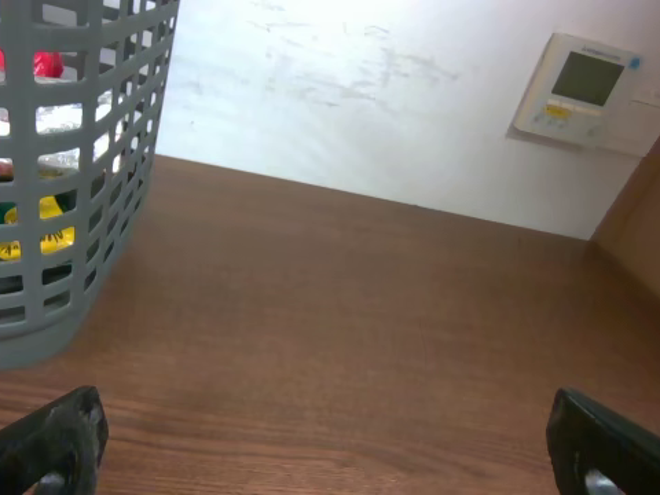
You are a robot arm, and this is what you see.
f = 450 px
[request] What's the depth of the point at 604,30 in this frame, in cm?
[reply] Along the camera's viewing axis, the point at 604,30 is 54.8 cm out.
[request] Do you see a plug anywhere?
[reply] no
